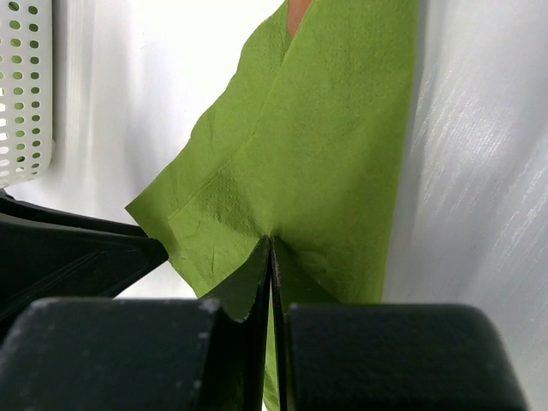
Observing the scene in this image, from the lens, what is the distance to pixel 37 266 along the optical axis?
0.154 meters

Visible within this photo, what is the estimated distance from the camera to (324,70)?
0.113 meters

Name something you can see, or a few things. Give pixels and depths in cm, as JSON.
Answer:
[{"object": "napkin", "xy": [316, 145], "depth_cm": 12.1}]

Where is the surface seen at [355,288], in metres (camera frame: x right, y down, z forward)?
(0.030, 0.031, 0.123)

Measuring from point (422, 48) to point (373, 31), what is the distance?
0.016 m

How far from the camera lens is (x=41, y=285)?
15.5 cm

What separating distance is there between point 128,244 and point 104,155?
0.315ft

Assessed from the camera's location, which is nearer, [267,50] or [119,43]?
[267,50]

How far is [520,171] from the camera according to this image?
91 mm

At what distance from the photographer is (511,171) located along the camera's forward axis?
0.304ft

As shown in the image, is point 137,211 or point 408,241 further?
point 137,211

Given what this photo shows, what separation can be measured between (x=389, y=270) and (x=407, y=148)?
0.043m

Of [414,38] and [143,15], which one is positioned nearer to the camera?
[414,38]

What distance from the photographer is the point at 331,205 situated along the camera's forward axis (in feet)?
0.399

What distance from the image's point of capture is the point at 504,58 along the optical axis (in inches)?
3.50

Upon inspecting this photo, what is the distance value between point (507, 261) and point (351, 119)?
6.4 cm

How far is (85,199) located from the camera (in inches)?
10.79

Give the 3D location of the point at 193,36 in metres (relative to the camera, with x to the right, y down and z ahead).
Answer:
(-0.040, -0.081, 0.161)
